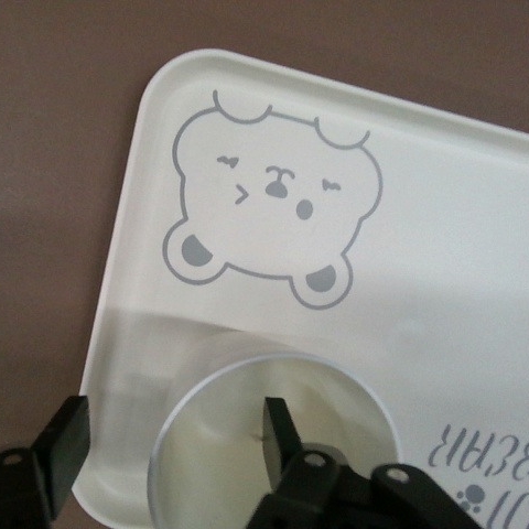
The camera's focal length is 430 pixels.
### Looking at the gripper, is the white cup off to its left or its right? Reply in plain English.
For the white cup, it's right.

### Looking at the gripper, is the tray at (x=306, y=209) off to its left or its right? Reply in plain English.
For the tray, it's right.

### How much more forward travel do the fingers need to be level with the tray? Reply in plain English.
Looks like 5.0 cm.

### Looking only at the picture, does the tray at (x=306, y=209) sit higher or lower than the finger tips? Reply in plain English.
In the picture, the tray at (x=306, y=209) appears higher than the finger tips.

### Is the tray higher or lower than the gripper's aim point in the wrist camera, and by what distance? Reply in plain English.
Approximately 8.7 cm up.

